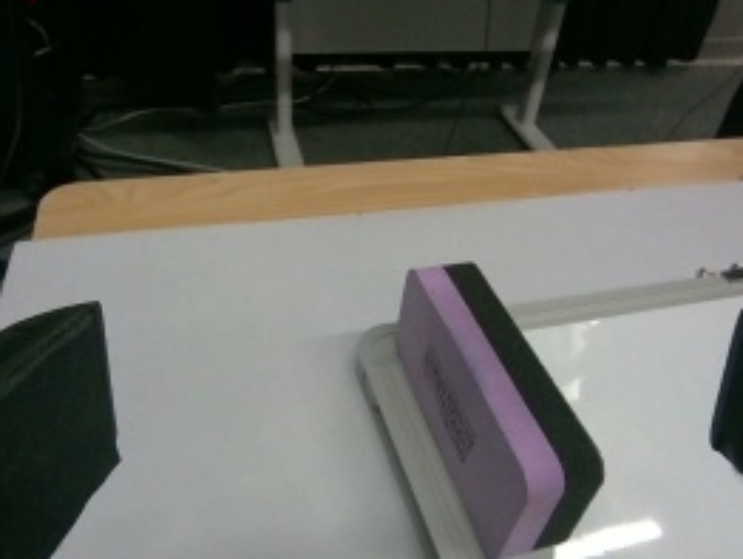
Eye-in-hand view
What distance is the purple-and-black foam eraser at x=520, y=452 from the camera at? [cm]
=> 18.7 cm
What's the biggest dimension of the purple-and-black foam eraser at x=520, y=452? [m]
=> 0.109 m
